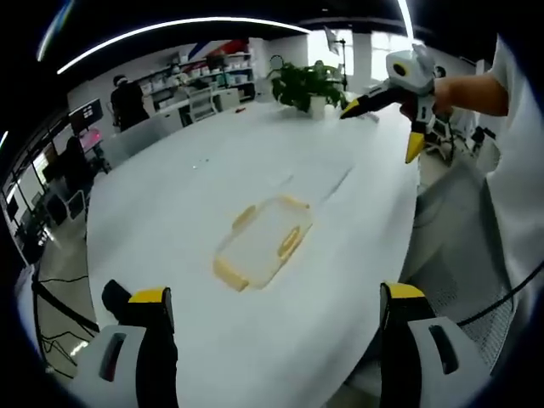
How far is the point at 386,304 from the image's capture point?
73mm

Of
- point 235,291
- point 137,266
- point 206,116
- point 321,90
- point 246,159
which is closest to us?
point 235,291

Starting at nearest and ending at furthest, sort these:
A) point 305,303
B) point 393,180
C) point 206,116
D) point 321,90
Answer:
point 305,303 < point 393,180 < point 321,90 < point 206,116

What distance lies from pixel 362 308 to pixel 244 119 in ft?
3.167

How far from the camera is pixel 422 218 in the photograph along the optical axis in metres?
0.331

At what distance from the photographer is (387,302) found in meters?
0.074

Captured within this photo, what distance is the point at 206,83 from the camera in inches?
145.20

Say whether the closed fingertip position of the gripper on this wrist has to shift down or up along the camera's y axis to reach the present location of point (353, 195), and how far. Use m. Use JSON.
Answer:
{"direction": "up", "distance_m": 0.070}

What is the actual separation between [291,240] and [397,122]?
1013 mm

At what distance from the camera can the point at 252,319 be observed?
208 mm

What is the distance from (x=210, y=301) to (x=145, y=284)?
14.2 cm

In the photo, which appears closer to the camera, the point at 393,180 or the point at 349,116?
the point at 349,116

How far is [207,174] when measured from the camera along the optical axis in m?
0.486

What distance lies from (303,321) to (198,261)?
19.7 cm

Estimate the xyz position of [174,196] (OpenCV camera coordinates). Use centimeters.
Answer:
(-27.2, -2.2, 42.5)

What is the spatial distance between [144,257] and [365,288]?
0.408m

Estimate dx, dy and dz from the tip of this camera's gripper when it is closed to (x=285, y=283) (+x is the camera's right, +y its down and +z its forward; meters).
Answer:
(0.015, 0.064, 0.122)

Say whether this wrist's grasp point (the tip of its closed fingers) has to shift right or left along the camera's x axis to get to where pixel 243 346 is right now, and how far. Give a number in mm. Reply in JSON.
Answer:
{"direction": "left", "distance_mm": 41}

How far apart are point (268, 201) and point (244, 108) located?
3.271 feet

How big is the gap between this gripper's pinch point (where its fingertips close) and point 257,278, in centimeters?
14.7

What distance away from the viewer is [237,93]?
108.30 inches

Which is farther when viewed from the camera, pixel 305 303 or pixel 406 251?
pixel 406 251

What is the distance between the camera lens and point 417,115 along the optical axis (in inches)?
7.14

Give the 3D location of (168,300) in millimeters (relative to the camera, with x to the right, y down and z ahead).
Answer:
(-66, 58, 84)

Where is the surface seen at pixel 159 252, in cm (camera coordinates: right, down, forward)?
(-23.6, 9.4, 29.7)

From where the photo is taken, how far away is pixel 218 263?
0.278 m

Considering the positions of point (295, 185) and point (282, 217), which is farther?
point (295, 185)
